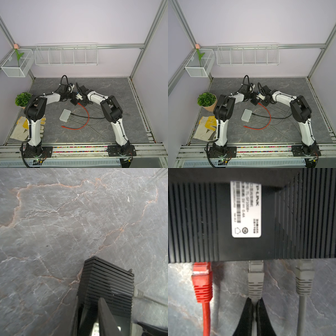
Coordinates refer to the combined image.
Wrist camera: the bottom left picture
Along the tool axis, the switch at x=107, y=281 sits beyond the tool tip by 1.9 cm.
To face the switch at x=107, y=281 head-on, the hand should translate 2.5 cm to the right and 1.0 cm up.
